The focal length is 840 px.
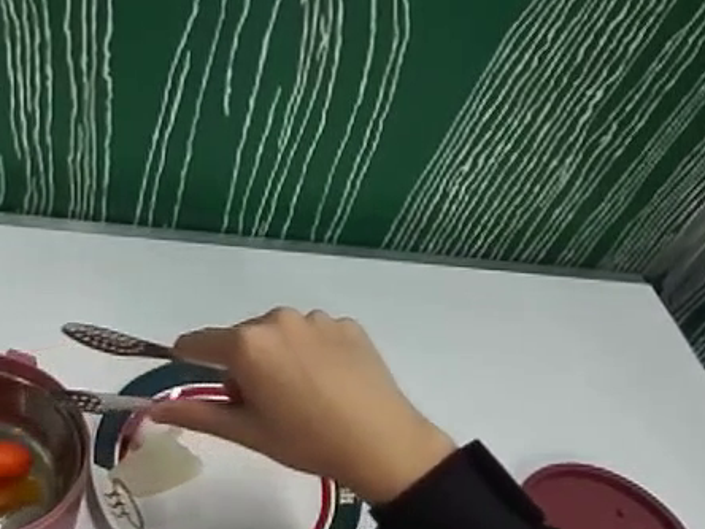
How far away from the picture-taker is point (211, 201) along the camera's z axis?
0.805 m

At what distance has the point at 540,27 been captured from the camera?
752 millimetres

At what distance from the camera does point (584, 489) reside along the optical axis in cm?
70.6

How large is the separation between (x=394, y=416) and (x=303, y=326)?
0.069 meters

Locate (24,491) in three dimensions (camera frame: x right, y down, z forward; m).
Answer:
(-0.215, 0.150, 0.518)

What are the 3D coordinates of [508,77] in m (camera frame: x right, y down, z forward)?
(0.126, -0.156, 0.782)

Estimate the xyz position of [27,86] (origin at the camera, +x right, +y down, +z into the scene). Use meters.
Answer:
(-0.266, -0.150, 0.669)

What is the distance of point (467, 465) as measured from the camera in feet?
1.374

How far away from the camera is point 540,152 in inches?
33.96

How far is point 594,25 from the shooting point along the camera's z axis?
2.504 ft

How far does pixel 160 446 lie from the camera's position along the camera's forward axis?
1.884 feet

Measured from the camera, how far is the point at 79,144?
724 mm

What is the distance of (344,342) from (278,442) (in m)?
0.064

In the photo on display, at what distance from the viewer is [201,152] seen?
75.9 cm
